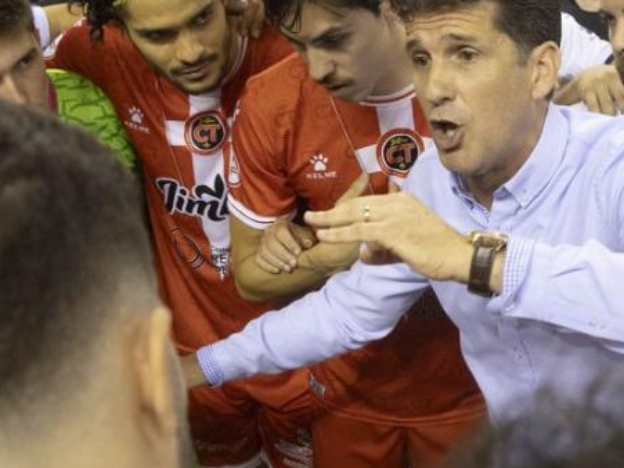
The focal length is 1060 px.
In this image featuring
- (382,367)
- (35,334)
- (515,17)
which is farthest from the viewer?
(382,367)

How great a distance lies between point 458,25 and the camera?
2.58 m

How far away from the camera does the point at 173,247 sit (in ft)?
11.8

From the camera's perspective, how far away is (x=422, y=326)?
3050 millimetres

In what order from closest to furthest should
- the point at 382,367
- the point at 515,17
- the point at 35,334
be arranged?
the point at 35,334
the point at 515,17
the point at 382,367

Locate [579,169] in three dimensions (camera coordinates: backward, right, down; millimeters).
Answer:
(-2618, 675, -163)

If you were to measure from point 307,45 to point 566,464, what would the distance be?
245 cm

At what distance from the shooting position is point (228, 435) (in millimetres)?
3608

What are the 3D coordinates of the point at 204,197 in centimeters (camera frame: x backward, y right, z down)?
(-346, -34, -11)

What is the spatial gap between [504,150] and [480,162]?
7 cm

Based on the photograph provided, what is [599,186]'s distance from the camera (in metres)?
2.57

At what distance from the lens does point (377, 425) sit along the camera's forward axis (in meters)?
3.13

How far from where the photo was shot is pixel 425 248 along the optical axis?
2.18m

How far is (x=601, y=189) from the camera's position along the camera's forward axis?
8.42 ft

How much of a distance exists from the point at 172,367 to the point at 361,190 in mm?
1720

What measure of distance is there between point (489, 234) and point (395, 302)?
1.56ft

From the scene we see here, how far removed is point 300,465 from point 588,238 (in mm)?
1379

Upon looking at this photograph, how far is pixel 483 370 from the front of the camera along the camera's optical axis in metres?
2.67

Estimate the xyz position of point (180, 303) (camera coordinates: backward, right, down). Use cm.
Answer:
(-363, -43, 24)

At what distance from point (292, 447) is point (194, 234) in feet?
2.53

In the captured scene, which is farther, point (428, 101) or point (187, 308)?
point (187, 308)

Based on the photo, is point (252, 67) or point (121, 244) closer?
point (121, 244)

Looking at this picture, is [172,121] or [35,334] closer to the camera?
[35,334]
